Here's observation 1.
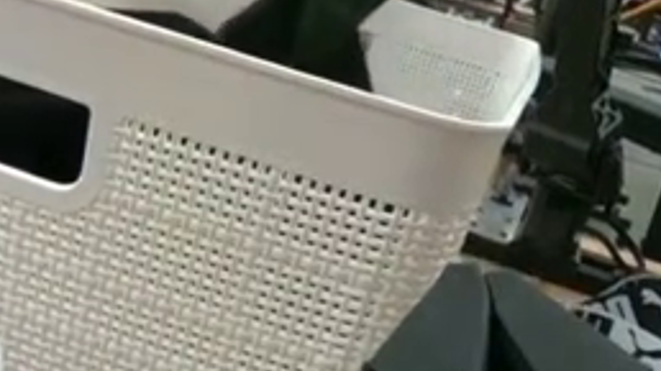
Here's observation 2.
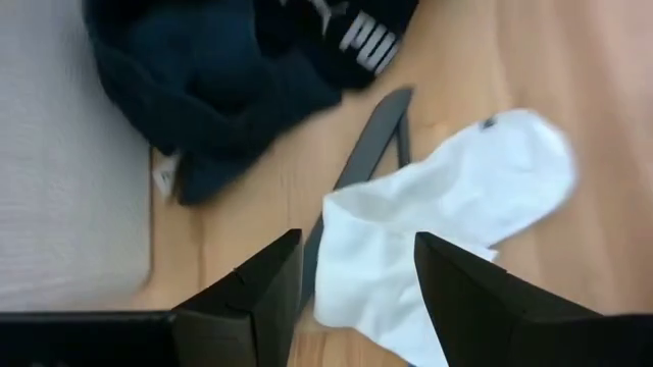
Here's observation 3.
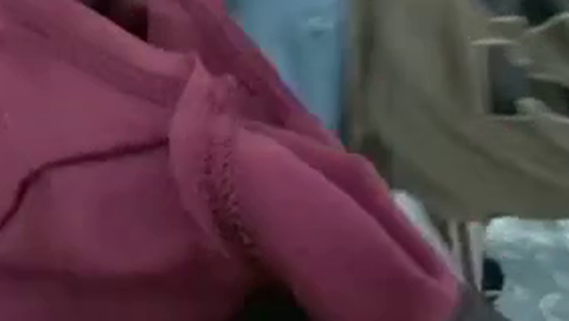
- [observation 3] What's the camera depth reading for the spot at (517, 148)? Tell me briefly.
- 0.689 m or so.
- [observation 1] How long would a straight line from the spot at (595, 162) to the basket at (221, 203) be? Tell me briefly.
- Straight line: 0.540 m.
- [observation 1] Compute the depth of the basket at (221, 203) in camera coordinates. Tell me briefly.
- It's roughly 0.222 m from the lens.
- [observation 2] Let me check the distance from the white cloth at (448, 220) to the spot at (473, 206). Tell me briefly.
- ~0.020 m
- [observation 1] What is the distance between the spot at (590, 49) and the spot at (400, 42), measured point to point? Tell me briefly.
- Somewhere around 0.225 m.
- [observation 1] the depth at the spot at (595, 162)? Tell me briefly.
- Approximately 0.696 m.
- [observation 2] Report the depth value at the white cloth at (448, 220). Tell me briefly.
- Somewhere near 0.224 m.
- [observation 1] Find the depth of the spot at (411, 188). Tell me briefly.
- Somewhere near 0.207 m.
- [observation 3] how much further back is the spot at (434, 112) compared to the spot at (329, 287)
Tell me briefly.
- 0.642 m behind.
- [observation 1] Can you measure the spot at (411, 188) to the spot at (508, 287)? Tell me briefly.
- The distance is about 0.111 m.
